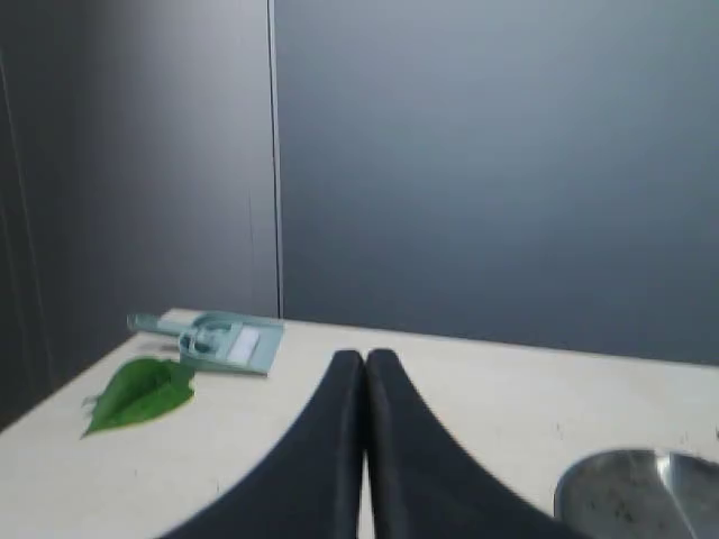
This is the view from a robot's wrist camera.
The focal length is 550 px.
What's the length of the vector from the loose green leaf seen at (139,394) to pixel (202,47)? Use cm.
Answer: Around 67.9 centimetres.
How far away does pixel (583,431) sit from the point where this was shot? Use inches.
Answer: Its depth is about 20.5 inches.
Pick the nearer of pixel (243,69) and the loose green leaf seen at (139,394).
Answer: The closer one is the loose green leaf seen at (139,394).
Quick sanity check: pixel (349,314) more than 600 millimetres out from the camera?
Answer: Yes
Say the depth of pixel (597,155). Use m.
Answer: 0.904 metres.
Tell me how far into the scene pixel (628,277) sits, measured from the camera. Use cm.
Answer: Around 94.5 centimetres.
